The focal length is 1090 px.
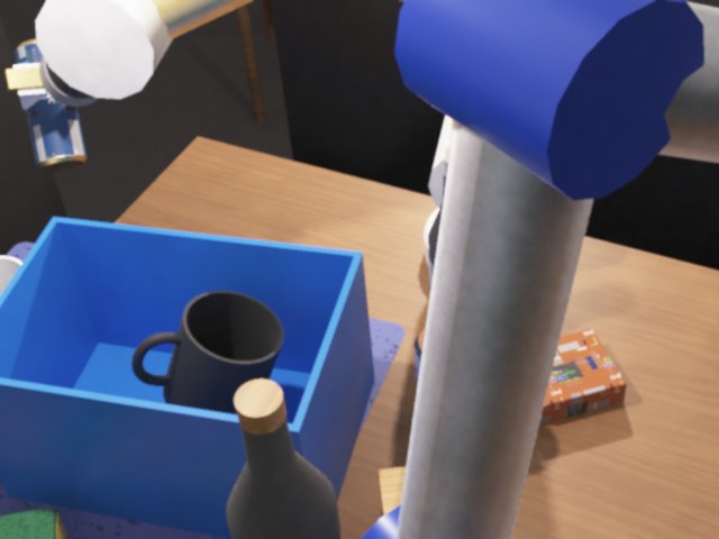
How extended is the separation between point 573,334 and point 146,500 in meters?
0.429

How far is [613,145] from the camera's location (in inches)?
18.66

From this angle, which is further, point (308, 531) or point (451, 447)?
point (308, 531)

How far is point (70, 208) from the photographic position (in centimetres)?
250.1

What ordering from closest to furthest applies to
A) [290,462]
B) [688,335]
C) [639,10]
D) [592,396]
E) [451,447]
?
[639,10]
[451,447]
[290,462]
[592,396]
[688,335]

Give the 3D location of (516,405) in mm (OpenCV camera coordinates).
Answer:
(83, 73, 583)

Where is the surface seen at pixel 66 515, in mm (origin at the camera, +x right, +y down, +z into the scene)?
(-264, 222, 971)

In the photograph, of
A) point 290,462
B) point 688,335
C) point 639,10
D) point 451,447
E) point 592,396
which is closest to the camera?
point 639,10

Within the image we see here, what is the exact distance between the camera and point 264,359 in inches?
35.99

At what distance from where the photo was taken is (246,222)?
4.099 feet

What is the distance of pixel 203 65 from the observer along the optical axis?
2.901 metres

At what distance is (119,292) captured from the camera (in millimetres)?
1056

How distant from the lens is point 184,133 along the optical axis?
2.683 m

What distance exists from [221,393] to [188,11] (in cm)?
31.9

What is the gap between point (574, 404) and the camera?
1002 millimetres

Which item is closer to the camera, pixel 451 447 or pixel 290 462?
pixel 451 447

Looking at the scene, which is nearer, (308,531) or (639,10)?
(639,10)

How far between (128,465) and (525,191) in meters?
0.523

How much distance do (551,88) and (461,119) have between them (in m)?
0.066

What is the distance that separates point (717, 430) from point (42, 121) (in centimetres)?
73.4

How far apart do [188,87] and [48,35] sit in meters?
1.986

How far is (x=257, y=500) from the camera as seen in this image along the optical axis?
70.3cm

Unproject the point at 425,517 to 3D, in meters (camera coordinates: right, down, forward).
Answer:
(0.039, 0.147, 0.649)
